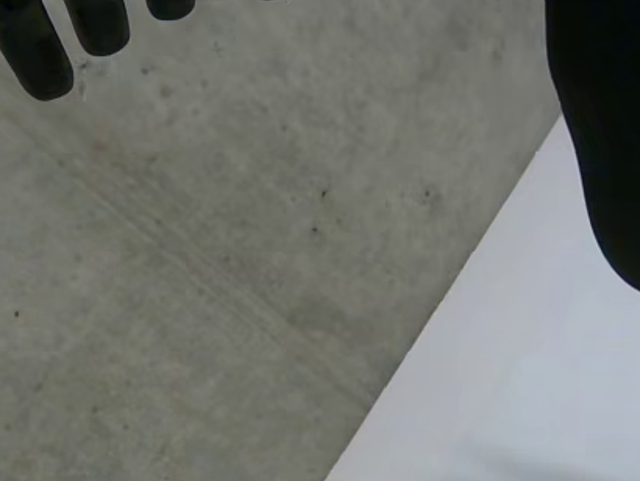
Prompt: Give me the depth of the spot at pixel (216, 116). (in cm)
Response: 60.4cm

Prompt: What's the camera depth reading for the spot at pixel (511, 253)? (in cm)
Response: 58.9cm

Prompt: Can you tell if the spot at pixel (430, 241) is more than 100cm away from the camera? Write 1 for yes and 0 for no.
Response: 0

